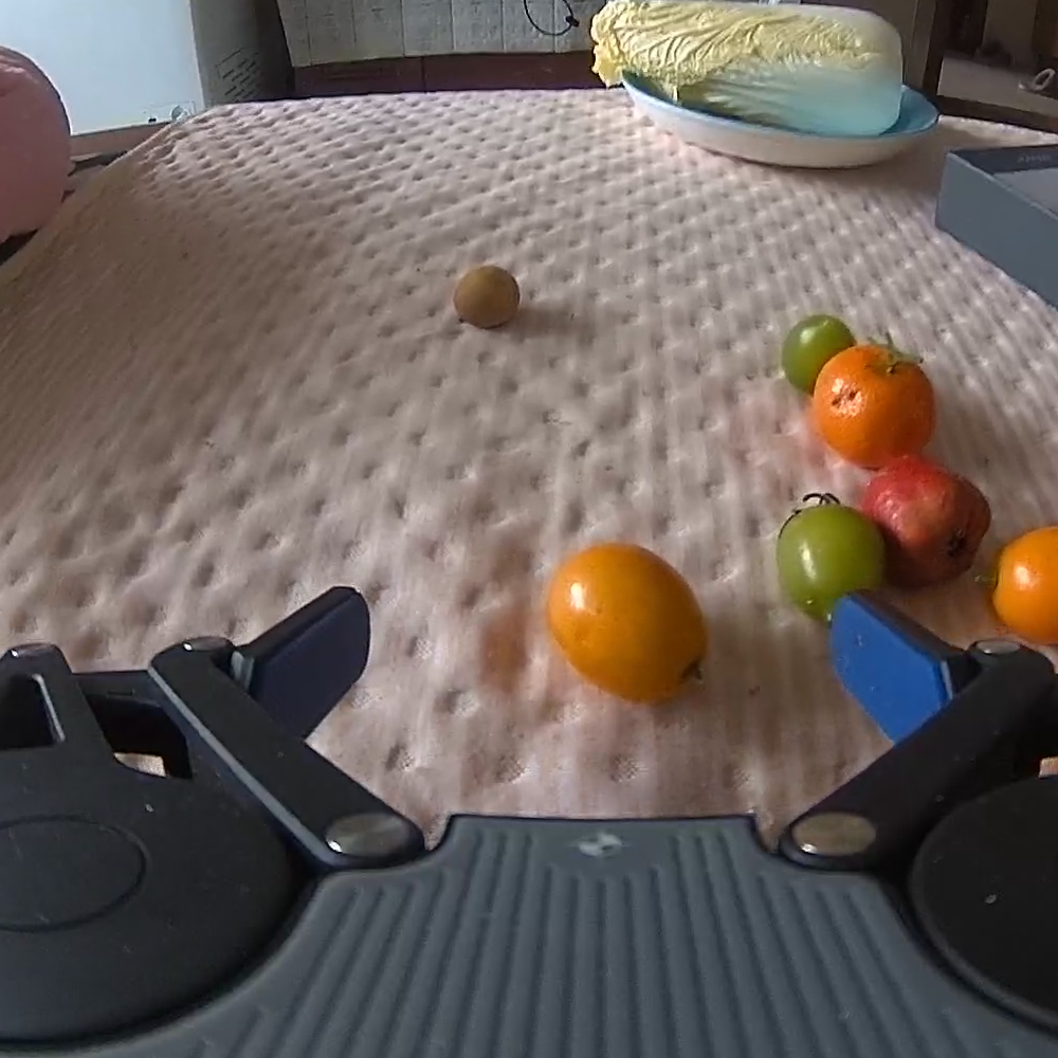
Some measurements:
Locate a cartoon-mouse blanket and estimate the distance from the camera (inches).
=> I can't spot any cartoon-mouse blanket.
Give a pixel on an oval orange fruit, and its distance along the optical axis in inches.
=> (x=625, y=620), 6.3 inches
